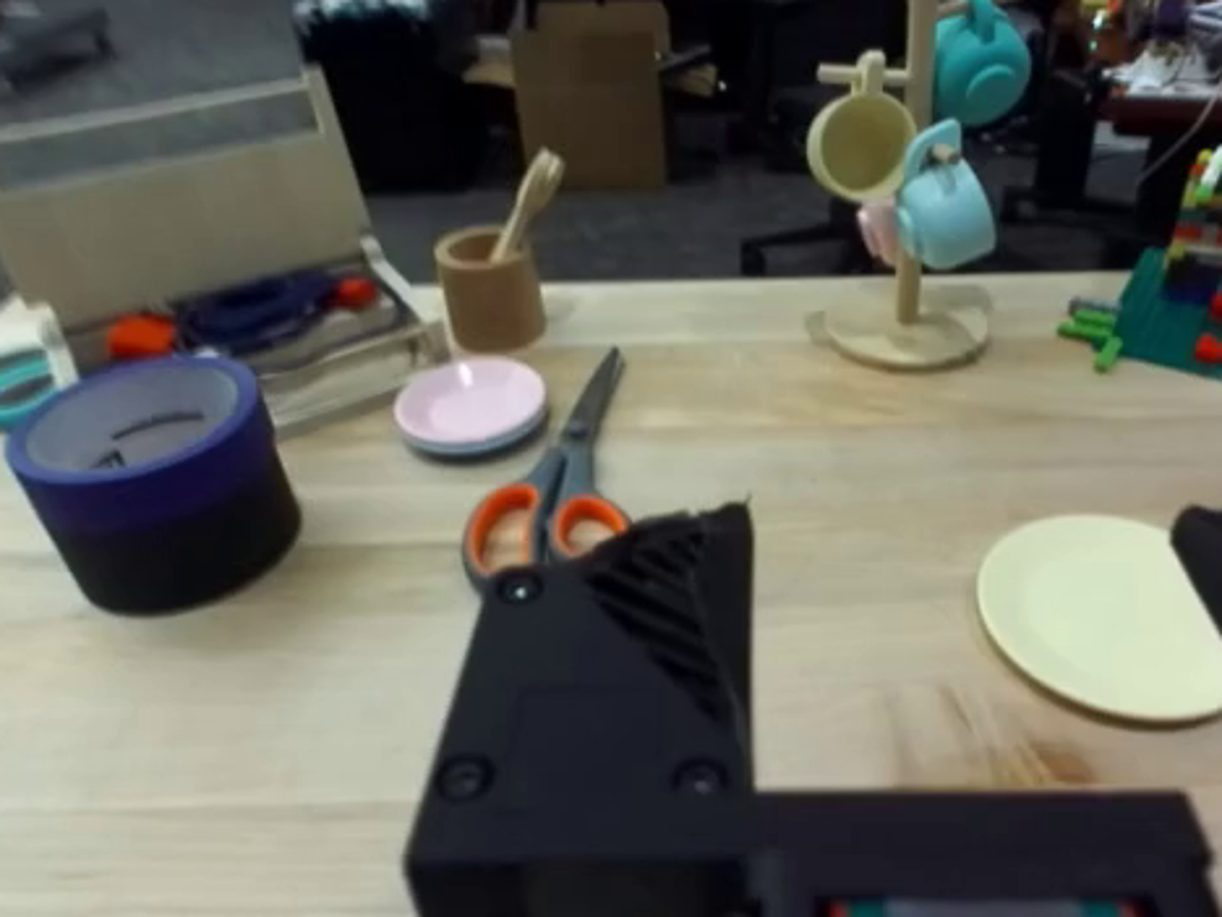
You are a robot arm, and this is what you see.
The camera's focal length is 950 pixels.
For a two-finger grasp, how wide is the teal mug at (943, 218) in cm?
4.5 cm
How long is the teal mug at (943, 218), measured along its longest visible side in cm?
6.8 cm
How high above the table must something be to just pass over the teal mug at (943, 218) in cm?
13.3 cm
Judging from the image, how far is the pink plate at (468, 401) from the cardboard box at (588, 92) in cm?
271.9 cm
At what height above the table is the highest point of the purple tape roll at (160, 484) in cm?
7.2 cm
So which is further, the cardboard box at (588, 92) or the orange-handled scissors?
The cardboard box
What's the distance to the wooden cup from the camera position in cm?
57.1 cm
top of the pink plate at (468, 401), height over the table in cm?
1.7 cm
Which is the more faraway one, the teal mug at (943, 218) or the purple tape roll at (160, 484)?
The teal mug
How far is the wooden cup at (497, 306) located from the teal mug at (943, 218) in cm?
26.6 cm
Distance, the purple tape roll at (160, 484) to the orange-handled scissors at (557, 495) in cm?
16.4 cm
